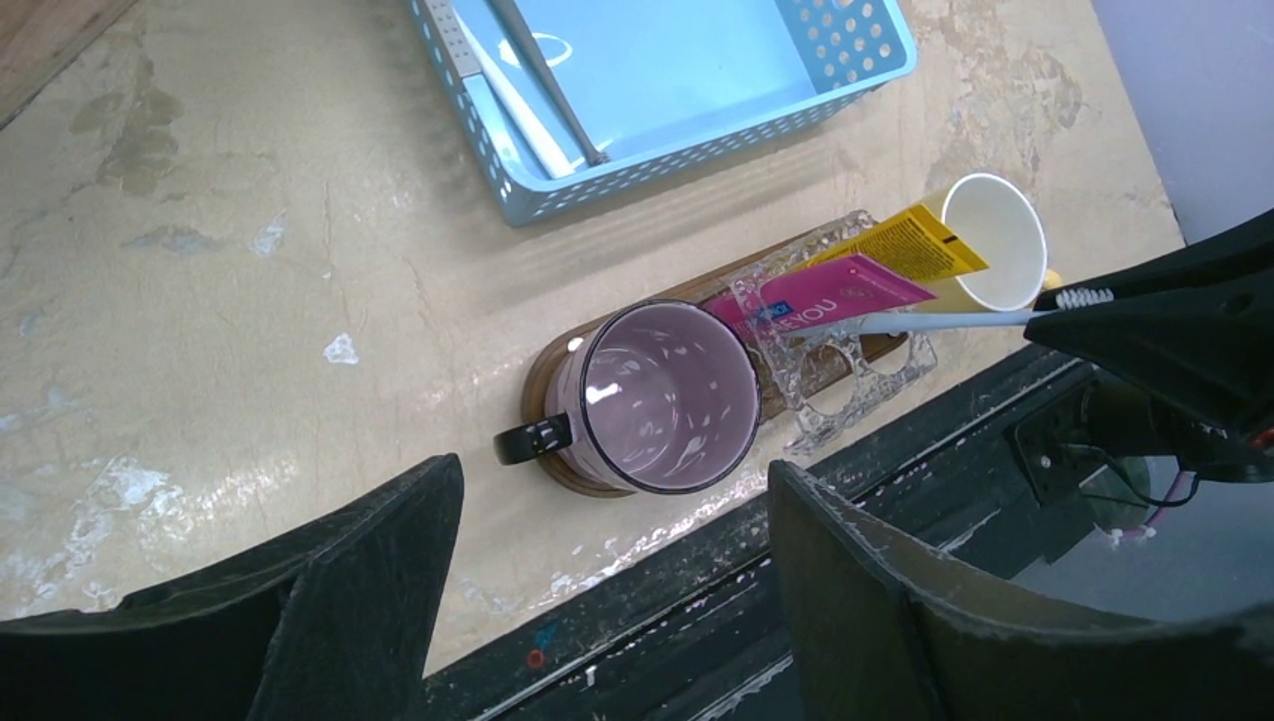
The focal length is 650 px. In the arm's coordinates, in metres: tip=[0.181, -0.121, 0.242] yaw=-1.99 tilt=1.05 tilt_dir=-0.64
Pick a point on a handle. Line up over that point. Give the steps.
Handle: at (541, 436)
Going straight down, the gripper lands at: (507, 472)
Error right in the picture ≈ 0.013 m
Error up in the picture ≈ 0.016 m
Picture right, in the arm's axes = (cos(yaw), sin(yaw)) = (cos(-1.99), sin(-1.99)) = (-0.407, -0.913)
Picture up, in the arm's axes = (-sin(yaw), cos(yaw)) = (0.913, -0.407)
Move = error right × picture right + error up × picture up = 0.013 × (-0.407, -0.913) + 0.016 × (0.913, -0.407) = (0.009, -0.018) m
Target = tip + move = (0.181, -0.121) + (0.009, -0.018) = (0.190, -0.139) m
Length of the move = √(0.009² + (-0.018)²) = 0.02012 m
Lined up already (within 0.02 m)? 0.02012 ≥ 0.02, so no
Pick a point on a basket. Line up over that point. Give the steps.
Basket: at (754, 66)
Going straight down, the gripper lands at: (507, 472)
Error right in the picture ≈ 0.183 m
Error up in the picture ≈ 0.295 m
Picture right, in the arm's axes = (cos(yaw), sin(yaw)) = (cos(-1.99), sin(-1.99)) = (-0.407, -0.913)
Picture up, in the arm's axes = (-sin(yaw), cos(yaw)) = (0.913, -0.407)
Move = error right × picture right + error up × picture up = 0.183 × (-0.407, -0.913) + 0.295 × (0.913, -0.407) = (0.195, -0.287) m
Target = tip + move = (0.181, -0.121) + (0.195, -0.287) = (0.376, -0.408) m
Length of the move = √(0.195² + (-0.287)²) = 0.347 m
Lined up already (within 0.02 m)? 0.347 ≥ 0.02, so no
